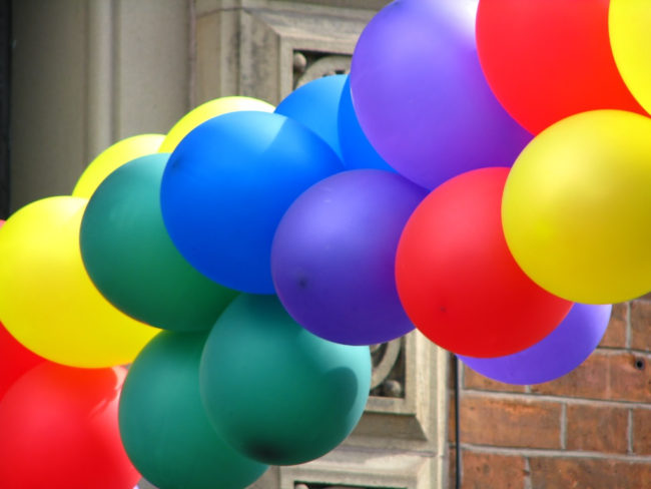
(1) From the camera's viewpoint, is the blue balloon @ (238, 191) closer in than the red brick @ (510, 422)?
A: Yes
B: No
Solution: A
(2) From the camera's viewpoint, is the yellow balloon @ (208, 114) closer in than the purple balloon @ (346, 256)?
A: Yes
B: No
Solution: B
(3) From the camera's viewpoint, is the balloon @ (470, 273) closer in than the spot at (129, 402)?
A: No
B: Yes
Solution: B
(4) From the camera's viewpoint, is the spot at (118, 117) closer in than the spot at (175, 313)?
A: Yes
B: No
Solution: B
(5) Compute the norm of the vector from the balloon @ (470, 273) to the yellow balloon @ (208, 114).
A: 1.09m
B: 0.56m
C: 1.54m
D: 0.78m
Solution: D
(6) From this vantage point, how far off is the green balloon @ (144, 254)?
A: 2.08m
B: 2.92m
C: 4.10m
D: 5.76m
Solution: B
